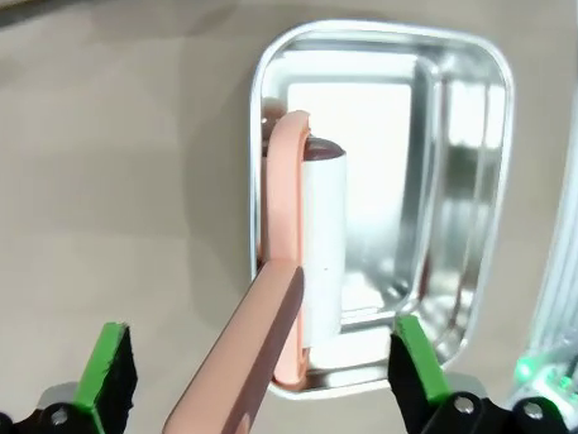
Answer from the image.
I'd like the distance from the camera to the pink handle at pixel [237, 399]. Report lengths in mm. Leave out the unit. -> 136
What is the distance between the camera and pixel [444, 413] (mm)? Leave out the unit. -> 92
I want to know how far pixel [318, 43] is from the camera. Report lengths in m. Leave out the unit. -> 0.203
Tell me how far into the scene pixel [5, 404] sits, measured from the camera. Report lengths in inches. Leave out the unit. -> 10.0
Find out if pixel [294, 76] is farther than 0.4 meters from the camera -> no
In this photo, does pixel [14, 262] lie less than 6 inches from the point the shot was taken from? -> no
